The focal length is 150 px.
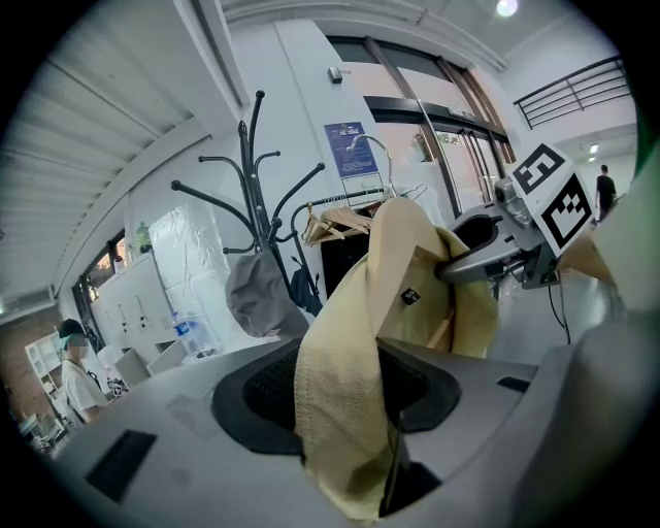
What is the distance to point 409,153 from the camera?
141.1cm

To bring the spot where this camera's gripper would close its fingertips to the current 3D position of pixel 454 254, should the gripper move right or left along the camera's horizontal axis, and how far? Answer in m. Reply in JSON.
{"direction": "right", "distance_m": 0.127}

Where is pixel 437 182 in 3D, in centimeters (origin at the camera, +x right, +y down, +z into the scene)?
(119.5, -93.3, 146.0)

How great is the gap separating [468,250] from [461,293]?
0.175 feet

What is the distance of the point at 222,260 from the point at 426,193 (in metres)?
1.26

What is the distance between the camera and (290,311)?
1.164 feet

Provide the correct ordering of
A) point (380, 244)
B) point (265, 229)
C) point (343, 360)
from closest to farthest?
point (343, 360), point (380, 244), point (265, 229)

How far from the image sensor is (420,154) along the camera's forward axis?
143.6 cm

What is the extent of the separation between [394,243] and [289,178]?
3.603 feet

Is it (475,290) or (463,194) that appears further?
(463,194)

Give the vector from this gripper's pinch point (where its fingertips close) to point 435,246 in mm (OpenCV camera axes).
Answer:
(91, -69, 24)

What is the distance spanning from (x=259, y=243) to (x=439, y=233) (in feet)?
1.23

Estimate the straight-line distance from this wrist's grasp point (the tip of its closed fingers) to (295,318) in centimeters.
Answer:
28.5

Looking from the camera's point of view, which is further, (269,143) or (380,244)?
(269,143)

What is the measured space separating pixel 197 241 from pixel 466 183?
8.903ft

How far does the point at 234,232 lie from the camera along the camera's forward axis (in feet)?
2.21

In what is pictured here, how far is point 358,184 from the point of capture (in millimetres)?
1029

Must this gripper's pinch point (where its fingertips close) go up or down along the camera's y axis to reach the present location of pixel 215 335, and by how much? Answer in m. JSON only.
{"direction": "down", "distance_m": 0.283}

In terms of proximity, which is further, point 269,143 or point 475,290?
point 269,143

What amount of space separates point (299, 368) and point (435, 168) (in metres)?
2.17

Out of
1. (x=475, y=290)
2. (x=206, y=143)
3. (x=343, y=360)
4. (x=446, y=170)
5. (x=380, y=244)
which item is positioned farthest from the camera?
(x=446, y=170)

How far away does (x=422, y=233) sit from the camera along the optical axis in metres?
0.12

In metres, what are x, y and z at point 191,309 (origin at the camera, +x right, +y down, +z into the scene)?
(-0.658, 0.215, 0.561)

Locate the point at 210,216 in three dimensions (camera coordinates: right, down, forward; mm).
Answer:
(-499, -195, 528)

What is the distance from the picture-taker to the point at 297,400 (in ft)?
0.19

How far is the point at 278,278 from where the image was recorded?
36.0cm

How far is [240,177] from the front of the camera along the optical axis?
0.36 metres
